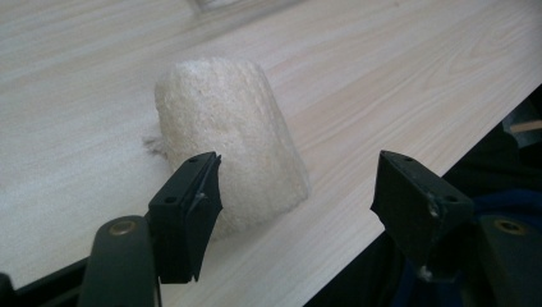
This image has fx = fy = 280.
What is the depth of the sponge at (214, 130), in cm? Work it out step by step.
Real size ≈ 7.8 cm
Edges: (184, 61), (255, 224)
Size in pixels = sqrt((255 - 184)^2 + (224 - 61)^2) = 178 px
Distance = focal length * real size / size in pixels = 280 * 7.8 / 178 = 12.3 cm
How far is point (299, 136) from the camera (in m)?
0.20
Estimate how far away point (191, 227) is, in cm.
7.3
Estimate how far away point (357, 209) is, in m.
0.21
